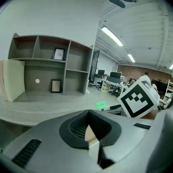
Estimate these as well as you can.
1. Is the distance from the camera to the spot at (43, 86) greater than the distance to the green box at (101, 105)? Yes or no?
yes
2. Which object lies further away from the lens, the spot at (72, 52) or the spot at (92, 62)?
the spot at (92, 62)
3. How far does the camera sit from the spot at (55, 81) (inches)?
20.8 inches
